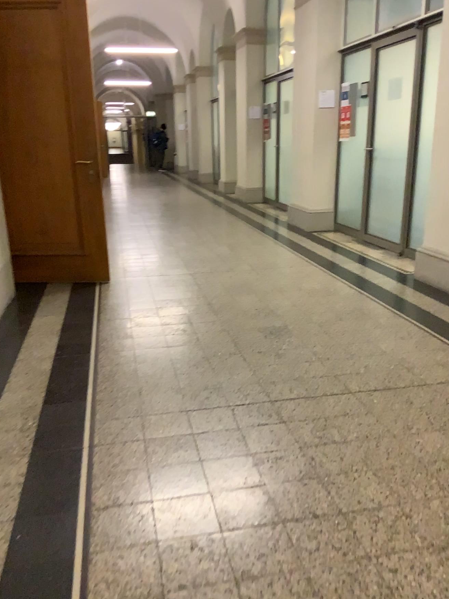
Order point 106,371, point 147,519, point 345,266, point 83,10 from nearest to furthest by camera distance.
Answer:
point 147,519
point 106,371
point 83,10
point 345,266

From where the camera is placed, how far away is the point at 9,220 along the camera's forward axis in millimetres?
4457

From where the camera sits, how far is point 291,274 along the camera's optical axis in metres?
4.79

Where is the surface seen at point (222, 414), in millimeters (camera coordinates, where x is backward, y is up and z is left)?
(-2418, -514, 10)

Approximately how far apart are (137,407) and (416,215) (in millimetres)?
3083

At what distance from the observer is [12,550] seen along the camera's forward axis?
5.35ft

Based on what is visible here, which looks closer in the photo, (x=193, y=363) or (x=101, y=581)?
(x=101, y=581)

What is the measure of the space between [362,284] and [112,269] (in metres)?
2.23

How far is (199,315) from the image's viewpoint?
3.76 m

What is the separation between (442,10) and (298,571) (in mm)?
4065

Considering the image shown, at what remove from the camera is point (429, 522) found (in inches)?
68.2

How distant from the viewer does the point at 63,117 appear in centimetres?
432

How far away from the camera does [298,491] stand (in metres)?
1.88

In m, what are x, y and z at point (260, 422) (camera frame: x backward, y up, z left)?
(-2.35, -0.53, -0.16)

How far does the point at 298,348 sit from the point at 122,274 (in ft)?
7.11

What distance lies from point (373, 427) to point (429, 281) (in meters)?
2.33

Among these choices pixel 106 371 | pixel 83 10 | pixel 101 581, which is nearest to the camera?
pixel 101 581

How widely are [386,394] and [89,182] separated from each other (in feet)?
9.93

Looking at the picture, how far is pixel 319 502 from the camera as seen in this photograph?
1830 millimetres

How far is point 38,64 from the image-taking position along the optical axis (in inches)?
168

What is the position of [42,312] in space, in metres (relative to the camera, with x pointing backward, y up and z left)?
(-3.87, -0.09, 1.29)

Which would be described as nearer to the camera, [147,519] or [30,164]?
[147,519]

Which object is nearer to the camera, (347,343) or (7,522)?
(7,522)
